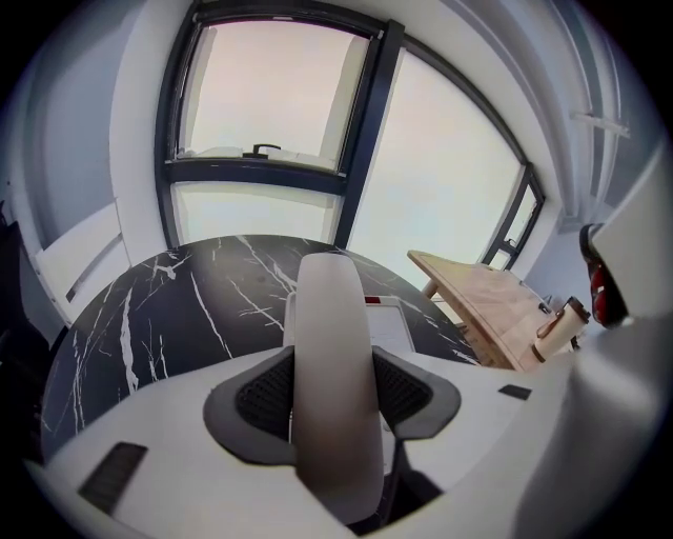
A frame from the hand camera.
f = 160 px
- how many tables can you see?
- two
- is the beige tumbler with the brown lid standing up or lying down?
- standing up
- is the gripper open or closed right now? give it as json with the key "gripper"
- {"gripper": "closed"}
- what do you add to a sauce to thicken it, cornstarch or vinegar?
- cornstarch
- Under 2.1 meters from the camera, the surface at (x=371, y=208)?
- yes
- Is the camera more than 1.9 meters away from the surface at (x=439, y=243)?
- no
- From the camera, how far is the pale telephone handset near (x=331, y=317)? Reply in plain English.
- I'd say 0.099 meters.
- What distance separates the surface at (x=283, y=146) from the camera? Reply in plain English.
- It's 0.598 meters away.
